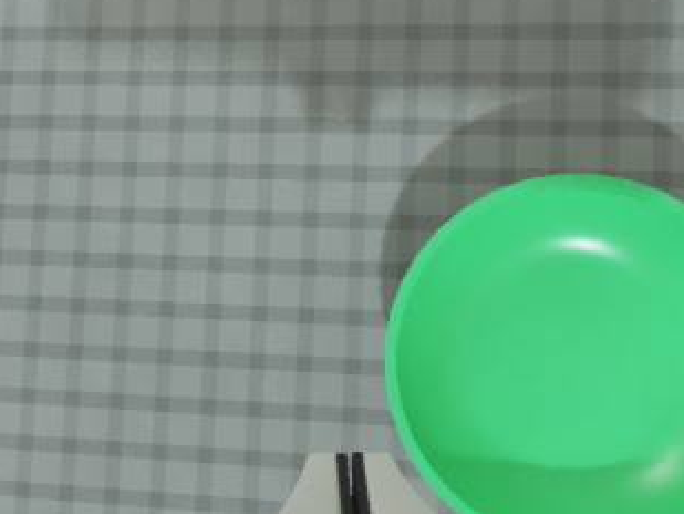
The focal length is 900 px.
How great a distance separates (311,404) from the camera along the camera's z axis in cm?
25.5

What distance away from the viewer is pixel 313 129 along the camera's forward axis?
10.23 inches

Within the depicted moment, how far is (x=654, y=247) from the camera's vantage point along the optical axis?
9.38 inches

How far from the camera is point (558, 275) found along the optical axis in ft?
0.808

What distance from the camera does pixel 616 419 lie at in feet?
0.795

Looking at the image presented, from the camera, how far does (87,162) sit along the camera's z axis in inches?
10.47

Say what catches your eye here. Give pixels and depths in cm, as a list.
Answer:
- bowl (583,366): 24.4 cm

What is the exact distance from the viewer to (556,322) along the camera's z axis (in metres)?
0.246
